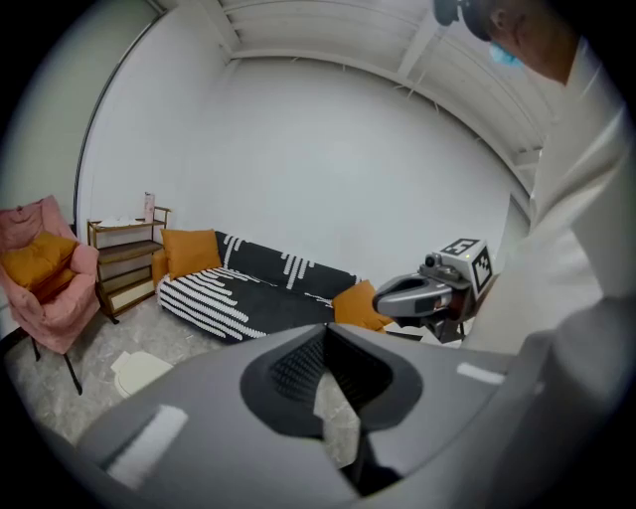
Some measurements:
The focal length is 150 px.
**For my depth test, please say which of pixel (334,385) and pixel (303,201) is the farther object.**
Pixel (303,201)

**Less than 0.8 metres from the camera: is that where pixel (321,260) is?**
No

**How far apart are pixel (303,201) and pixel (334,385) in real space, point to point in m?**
Around 1.51 metres

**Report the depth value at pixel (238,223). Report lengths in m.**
Around 1.30 metres

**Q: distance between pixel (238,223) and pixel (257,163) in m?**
Around 0.58 metres

